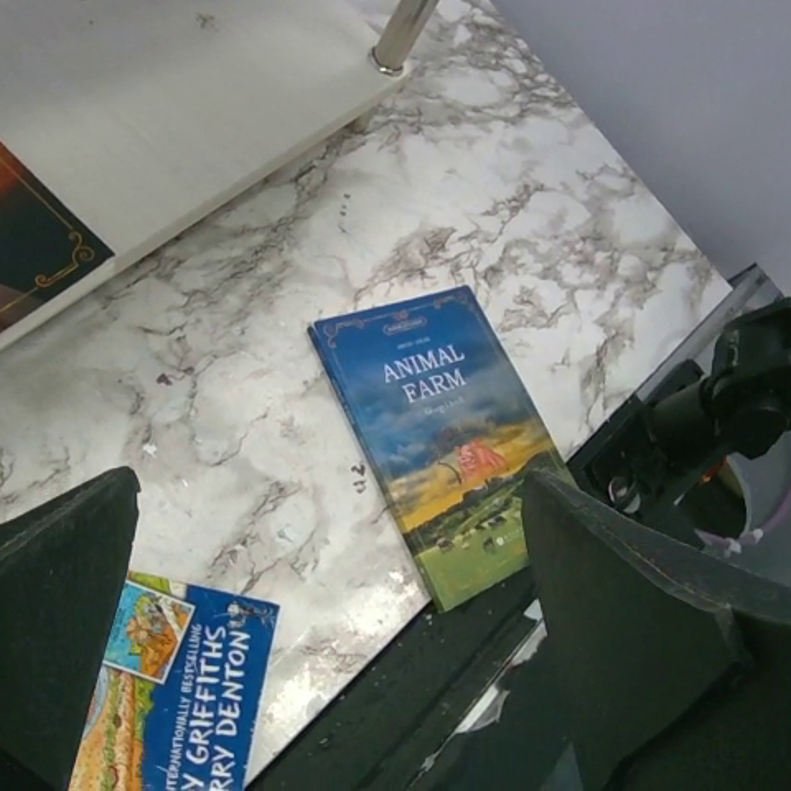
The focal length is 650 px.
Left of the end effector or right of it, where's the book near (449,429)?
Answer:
Easy: right.
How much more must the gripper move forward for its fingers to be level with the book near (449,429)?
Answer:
Roughly 19.7 cm.
